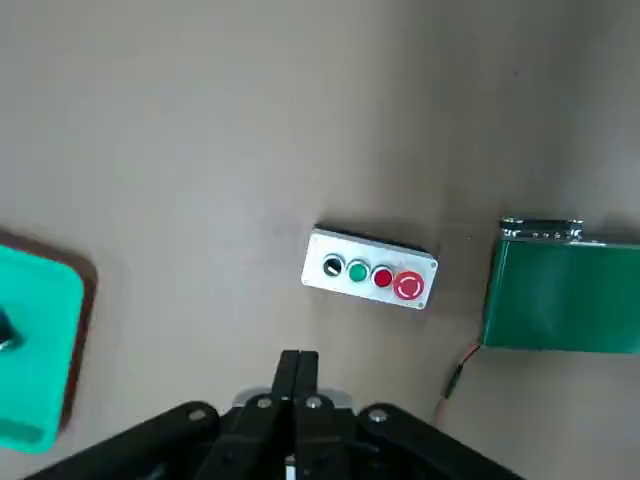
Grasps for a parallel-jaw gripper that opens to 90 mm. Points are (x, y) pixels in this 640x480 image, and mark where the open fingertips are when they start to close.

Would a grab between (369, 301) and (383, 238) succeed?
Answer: Yes

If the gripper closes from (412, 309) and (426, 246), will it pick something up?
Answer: No

